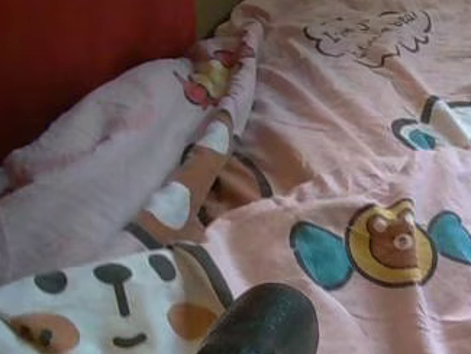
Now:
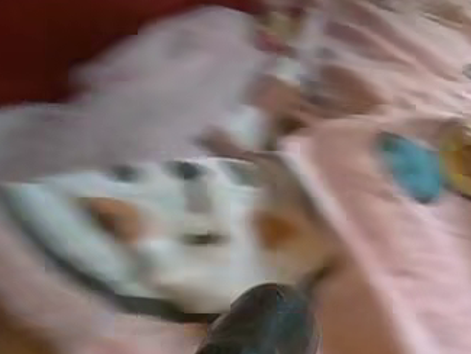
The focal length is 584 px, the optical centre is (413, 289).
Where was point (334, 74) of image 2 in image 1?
[263, 133]
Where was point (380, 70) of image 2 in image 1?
[306, 131]
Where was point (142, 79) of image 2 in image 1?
[74, 164]
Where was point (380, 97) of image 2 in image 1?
[303, 167]
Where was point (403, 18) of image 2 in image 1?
[335, 63]
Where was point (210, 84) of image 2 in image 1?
[141, 162]
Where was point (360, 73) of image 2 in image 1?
[287, 134]
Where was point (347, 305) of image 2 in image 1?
out of view
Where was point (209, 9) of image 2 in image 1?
[143, 67]
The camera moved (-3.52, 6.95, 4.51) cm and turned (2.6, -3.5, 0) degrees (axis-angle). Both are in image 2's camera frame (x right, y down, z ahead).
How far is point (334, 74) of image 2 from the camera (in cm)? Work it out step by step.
Match in image 1: (263, 133)
Lens distortion: small
With the camera's turn undone = (263, 133) rotated by (-2.6, 3.5, 0) degrees = (302, 163)
Parallax in y = 163 − 74 = 89 px
Pixels from centre = 163 − 289 = -126 px
Depth = (focal length × move down − pixels from centre × move ahead) / parallax = (584 × 6.95 − (-126) × 4.51) / 89 = (4058.8 − (-568.26)) / 89 = 4627.06 / 89 = 52.0 cm
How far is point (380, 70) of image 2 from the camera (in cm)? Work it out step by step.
Match in image 1: (306, 131)
Lens distortion: small
With the camera's turn undone = (306, 131) rotated by (-2.6, 3.5, 0) degrees = (343, 160)
Parallax in y = 160 − 70 = 90 px
Pixels from centre = 160 − 289 = -129 px
Depth = (focal length × move down − pixels from centre × move ahead) / parallax = (584 × 6.95 − (-129) × 4.51) / 90 = (4058.8 − (-581.79)) / 90 = 4640.59 / 90 = 51.6 cm
